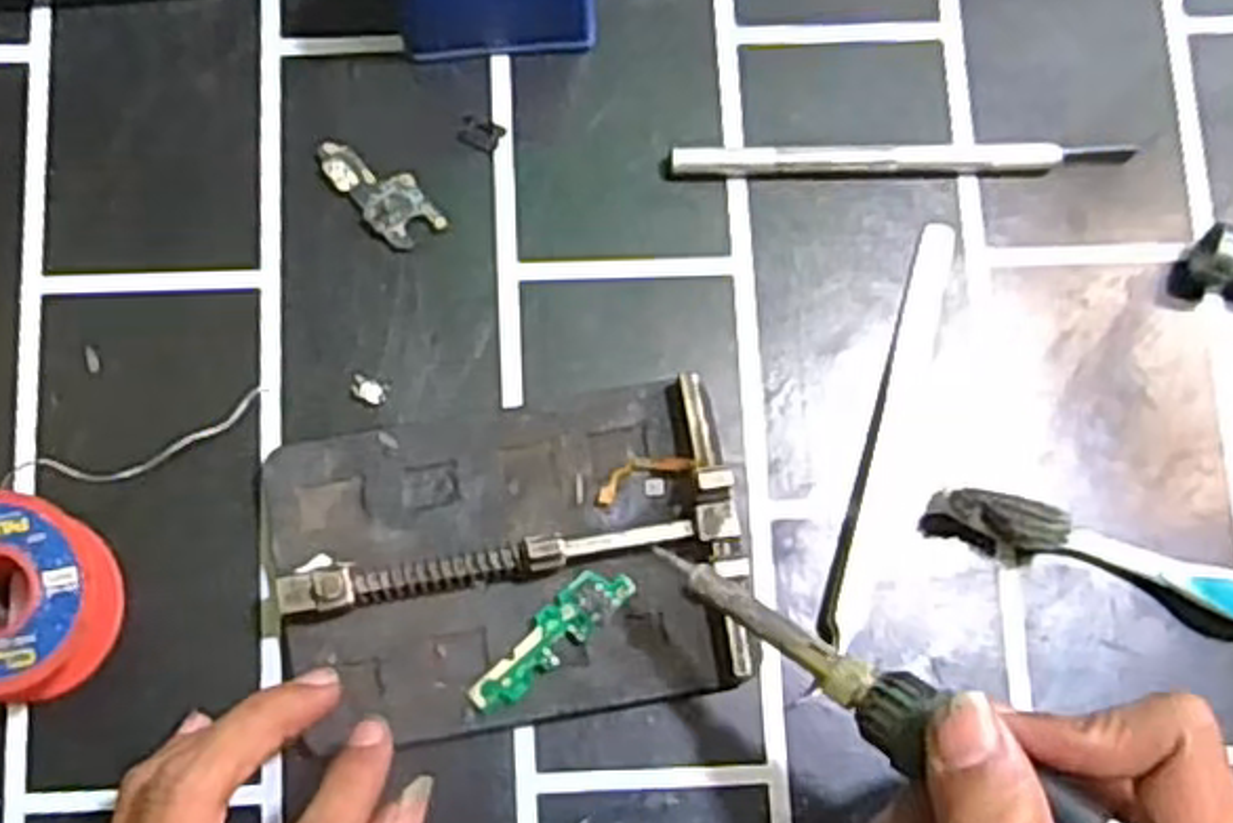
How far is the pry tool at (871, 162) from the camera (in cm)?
37.6
